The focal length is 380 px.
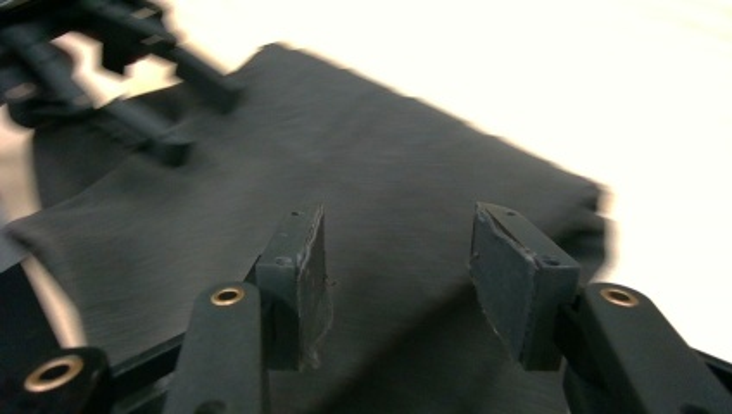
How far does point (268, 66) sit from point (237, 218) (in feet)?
0.406

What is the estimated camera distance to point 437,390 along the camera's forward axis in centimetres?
15.5

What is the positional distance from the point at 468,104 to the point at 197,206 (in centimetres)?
18.8

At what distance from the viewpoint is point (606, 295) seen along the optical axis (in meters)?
0.067

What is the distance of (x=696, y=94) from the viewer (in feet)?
0.788

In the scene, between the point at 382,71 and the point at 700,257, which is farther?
the point at 382,71

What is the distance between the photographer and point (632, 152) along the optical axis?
22.2cm

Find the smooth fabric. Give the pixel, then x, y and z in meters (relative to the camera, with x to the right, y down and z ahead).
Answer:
(346,173), at (-0.009, -0.018, 0.192)

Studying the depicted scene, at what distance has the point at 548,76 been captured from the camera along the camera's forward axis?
0.268m

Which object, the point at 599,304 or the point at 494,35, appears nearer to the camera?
the point at 599,304

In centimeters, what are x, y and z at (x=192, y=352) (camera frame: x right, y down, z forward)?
(-2.5, 2.1, 5.4)

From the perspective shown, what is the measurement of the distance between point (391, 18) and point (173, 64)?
7.67 inches

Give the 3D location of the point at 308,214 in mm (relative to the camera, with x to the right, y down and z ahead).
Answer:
(-14, 2, 94)

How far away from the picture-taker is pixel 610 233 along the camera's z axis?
18.7 centimetres

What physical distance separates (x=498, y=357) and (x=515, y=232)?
99mm

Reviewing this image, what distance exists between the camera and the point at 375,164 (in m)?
0.192

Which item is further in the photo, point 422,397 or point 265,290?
point 422,397

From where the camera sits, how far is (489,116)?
254mm
